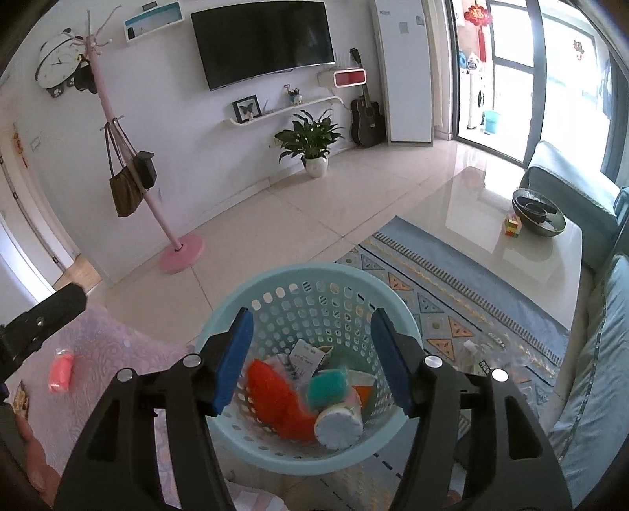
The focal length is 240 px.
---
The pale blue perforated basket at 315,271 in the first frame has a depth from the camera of 0.33 m.
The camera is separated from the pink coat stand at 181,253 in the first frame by 1.46 m.
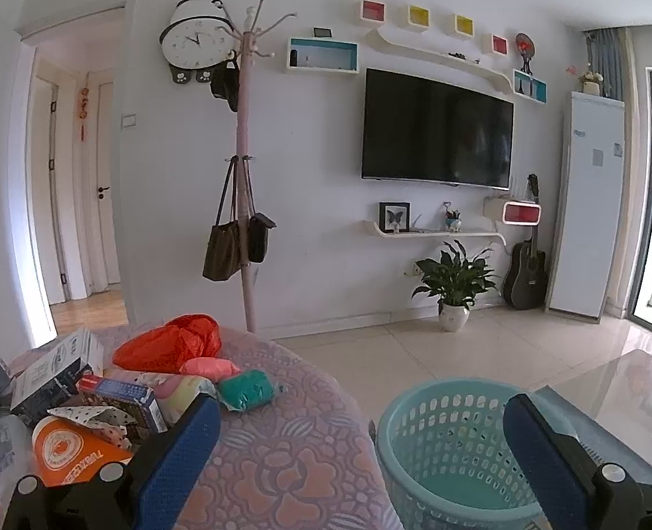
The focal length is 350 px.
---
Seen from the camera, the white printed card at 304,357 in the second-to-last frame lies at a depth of 0.38 m.
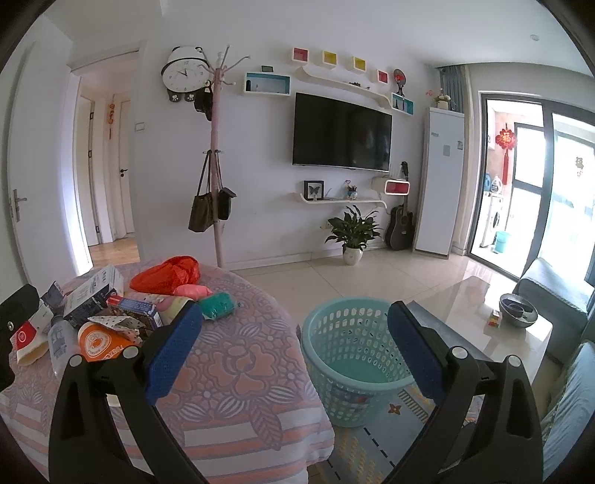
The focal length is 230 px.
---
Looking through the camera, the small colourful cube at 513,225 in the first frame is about 0.61 m away.
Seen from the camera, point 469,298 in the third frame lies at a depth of 0.92 m.
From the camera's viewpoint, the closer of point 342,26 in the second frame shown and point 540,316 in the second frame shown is point 342,26 in the second frame shown.
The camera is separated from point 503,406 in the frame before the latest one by 0.46 m.
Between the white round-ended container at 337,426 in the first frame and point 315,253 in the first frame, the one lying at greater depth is point 315,253 in the first frame.
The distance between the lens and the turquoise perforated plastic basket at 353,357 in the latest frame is 0.55 m.
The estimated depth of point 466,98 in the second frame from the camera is 1.88 m.
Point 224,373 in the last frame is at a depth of 0.22 m.
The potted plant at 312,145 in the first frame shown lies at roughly 1.65 m from the camera.
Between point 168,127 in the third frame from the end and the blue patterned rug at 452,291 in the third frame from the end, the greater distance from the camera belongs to point 168,127 in the third frame from the end.
